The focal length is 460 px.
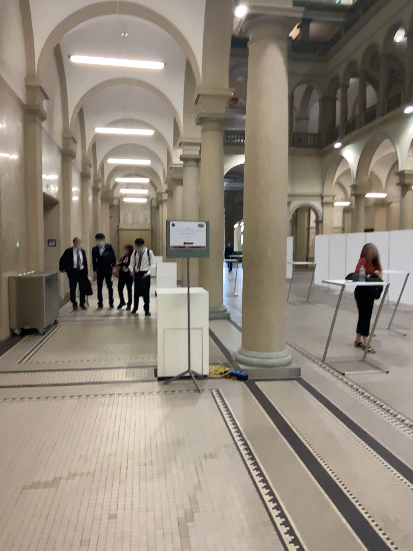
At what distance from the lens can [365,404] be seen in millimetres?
4480

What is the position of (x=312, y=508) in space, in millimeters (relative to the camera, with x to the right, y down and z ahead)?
(627, 1407, 2701)

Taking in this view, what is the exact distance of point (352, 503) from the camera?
2744 millimetres

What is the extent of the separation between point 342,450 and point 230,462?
0.87 meters

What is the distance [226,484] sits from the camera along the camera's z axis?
295cm

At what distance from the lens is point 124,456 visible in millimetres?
3338

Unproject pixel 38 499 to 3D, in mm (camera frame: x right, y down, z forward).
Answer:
(-1009, 1388, 2764)

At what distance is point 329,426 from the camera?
3918mm

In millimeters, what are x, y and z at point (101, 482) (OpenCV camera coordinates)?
(-681, 1384, 2979)

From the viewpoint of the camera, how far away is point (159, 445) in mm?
3512

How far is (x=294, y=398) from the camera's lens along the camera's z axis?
463 centimetres

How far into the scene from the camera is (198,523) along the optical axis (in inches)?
98.0

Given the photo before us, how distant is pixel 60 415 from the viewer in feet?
13.4

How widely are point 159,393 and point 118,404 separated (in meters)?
0.53
